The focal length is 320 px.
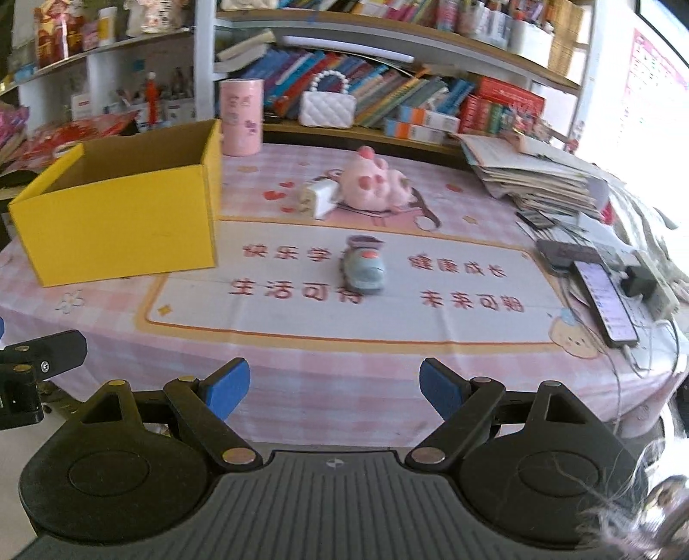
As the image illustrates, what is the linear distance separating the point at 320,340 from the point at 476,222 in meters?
0.369

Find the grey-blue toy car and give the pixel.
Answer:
[363,271]

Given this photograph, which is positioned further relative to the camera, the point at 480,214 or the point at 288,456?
the point at 480,214

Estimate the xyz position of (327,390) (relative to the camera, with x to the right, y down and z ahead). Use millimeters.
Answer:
(-3, 82, 246)

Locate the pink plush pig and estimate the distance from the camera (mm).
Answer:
(376, 183), 426 mm

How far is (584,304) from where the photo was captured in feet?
1.185

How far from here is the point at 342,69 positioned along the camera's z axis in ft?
2.151

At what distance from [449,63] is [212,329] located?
0.915 meters

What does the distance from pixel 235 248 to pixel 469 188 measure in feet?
1.672

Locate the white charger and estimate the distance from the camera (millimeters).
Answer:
(315, 199), 414 millimeters

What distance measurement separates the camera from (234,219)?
419mm

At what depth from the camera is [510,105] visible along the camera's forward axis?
68.4 centimetres

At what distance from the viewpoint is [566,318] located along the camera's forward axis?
33.7 cm

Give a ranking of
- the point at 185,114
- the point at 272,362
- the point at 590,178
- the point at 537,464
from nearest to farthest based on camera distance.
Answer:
the point at 537,464, the point at 272,362, the point at 590,178, the point at 185,114

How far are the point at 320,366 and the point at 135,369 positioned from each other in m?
0.162

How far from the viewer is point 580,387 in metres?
0.258

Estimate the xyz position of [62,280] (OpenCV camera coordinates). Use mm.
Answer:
(-321, -7, 282)

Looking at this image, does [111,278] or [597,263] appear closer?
[111,278]

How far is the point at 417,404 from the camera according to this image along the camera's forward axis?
0.242m

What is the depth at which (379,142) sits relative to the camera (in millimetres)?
712
